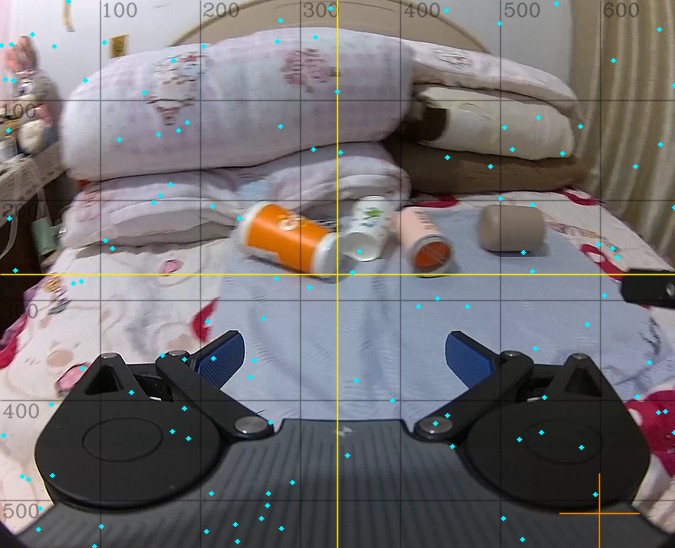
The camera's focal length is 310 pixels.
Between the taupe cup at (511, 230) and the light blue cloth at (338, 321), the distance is 304 millimetres.
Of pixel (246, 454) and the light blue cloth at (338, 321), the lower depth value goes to pixel (246, 454).
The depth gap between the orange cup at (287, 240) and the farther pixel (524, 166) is 291 millimetres.
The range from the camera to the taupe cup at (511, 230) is 439 millimetres.
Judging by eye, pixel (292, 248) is 402 millimetres from the camera.
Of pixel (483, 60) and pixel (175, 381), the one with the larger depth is pixel (483, 60).
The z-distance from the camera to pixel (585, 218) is 642 millimetres.
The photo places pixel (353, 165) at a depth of 510 millimetres.
